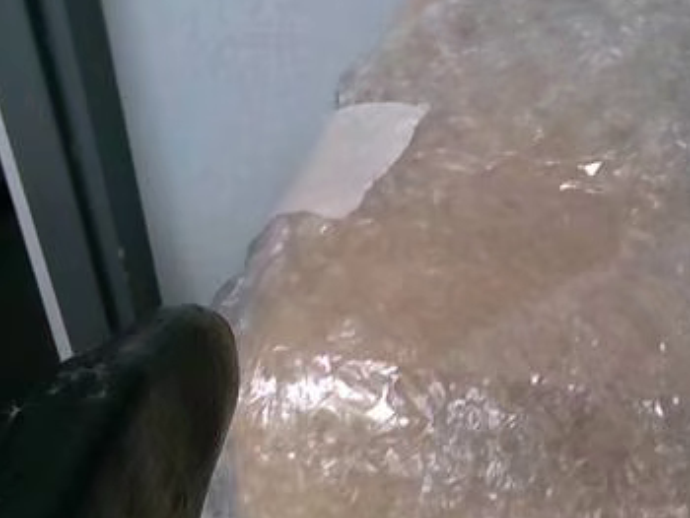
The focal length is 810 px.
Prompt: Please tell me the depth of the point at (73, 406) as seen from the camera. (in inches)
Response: 3 in.

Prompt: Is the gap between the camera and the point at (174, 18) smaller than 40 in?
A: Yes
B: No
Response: A

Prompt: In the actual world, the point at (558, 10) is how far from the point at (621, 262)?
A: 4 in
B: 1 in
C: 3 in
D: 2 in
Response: C

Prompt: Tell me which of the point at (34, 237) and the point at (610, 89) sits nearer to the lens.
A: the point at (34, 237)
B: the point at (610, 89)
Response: B

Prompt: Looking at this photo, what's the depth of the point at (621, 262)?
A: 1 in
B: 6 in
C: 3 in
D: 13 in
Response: B

